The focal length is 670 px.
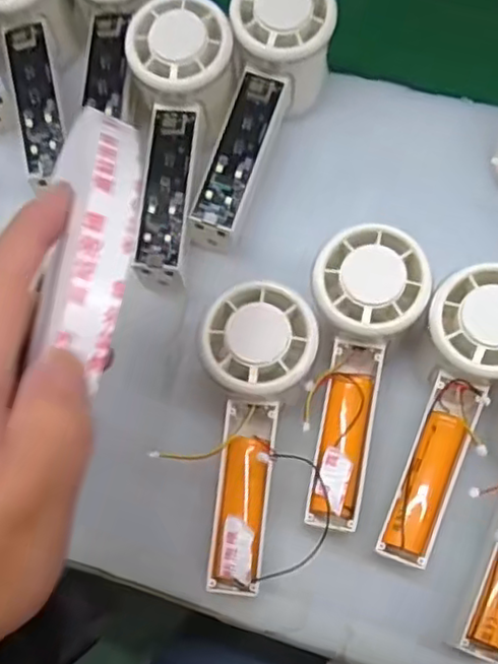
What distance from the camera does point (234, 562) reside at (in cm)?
30.9

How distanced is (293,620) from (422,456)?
107mm

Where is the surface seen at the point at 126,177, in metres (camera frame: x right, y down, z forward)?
(-0.038, -0.046, 0.222)

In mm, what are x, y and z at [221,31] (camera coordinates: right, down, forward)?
(-15, -157, 407)

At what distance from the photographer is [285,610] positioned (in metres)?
0.324

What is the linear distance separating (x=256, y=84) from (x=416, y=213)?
0.377 feet

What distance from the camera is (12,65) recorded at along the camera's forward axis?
43.1 centimetres

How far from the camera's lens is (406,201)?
415 millimetres

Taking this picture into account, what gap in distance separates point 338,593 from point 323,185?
0.233 metres

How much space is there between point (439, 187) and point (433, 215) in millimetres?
22

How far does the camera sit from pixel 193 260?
40.8cm

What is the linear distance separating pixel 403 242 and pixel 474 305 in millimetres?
46

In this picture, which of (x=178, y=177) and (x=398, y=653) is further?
(x=178, y=177)

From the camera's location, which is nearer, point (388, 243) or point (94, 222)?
point (94, 222)

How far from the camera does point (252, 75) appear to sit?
16.34 inches

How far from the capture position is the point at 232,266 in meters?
0.406

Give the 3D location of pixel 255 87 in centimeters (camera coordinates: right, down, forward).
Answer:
(0.4, -13.1, 41.1)

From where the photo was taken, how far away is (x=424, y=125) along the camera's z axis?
0.448 meters

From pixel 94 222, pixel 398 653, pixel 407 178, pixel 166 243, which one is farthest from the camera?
pixel 407 178

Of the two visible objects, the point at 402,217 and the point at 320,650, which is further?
the point at 402,217

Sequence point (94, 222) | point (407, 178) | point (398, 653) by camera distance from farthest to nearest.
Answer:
1. point (407, 178)
2. point (398, 653)
3. point (94, 222)

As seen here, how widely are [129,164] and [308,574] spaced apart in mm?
215

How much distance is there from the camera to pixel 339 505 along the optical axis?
320 mm
